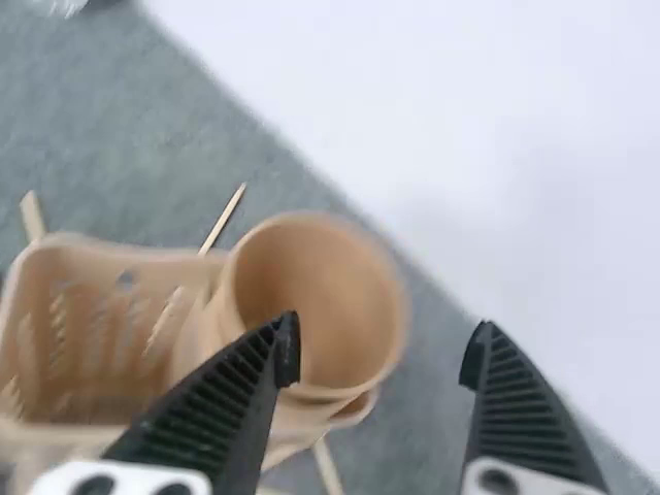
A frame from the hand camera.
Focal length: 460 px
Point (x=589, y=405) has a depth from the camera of 48.8 cm.
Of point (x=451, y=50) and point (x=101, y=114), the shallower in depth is point (x=451, y=50).
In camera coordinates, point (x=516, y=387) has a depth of 9.7 cm.
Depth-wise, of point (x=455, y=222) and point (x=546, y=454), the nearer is point (x=546, y=454).
